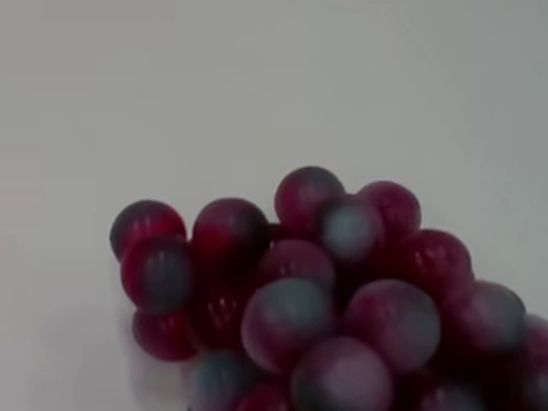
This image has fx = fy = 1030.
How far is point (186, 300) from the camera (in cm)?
24.9
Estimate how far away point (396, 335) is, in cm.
21.6
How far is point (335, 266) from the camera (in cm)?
24.7
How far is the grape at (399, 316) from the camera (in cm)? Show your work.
Actual size ≈ 1.6 cm
Edge pixels: (373, 347), (422, 292)
Size in pixels = √((422 - 373)² + (347 - 292)²) = 74 px
Depth = focal length · actual size / size in pixels = 1030 · 1.6 / 74 = 22.3 cm
